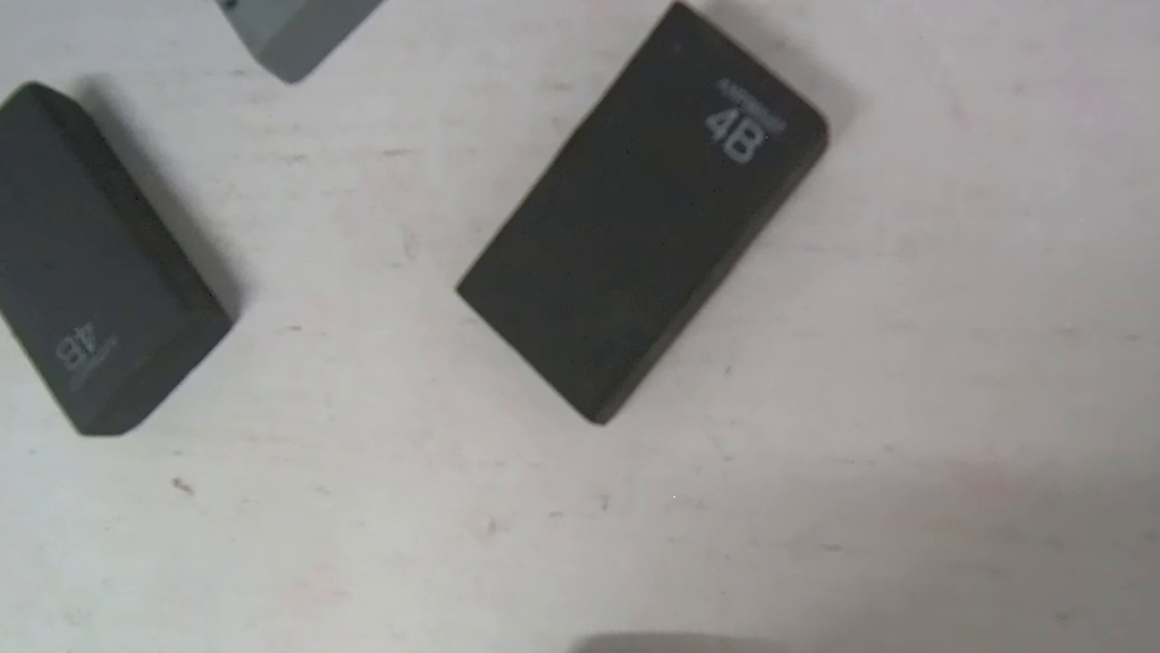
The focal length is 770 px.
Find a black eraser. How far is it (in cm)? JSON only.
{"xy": [702, 140], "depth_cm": 8.8}
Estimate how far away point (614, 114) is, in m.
0.090
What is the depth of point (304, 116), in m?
0.101
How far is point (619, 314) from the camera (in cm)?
8.9
